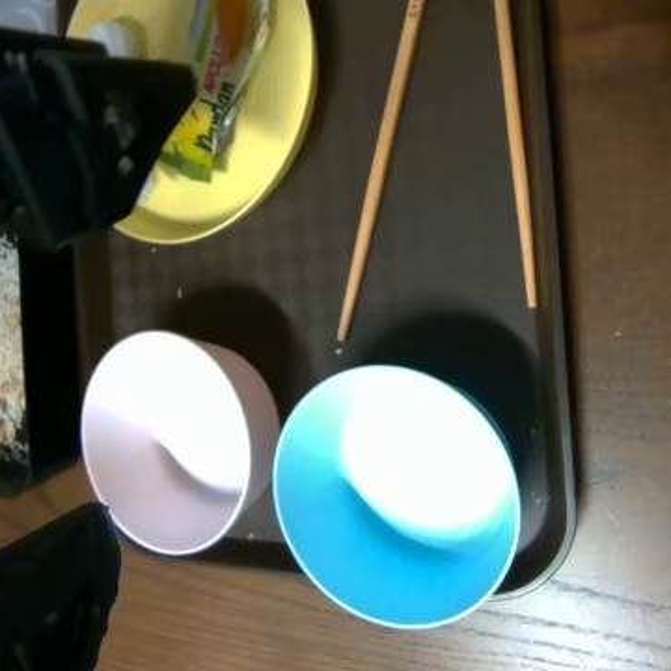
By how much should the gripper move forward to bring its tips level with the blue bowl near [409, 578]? Around 14.7 centimetres
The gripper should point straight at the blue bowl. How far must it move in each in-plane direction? Right: 0.7 centimetres, then down: 16.1 centimetres
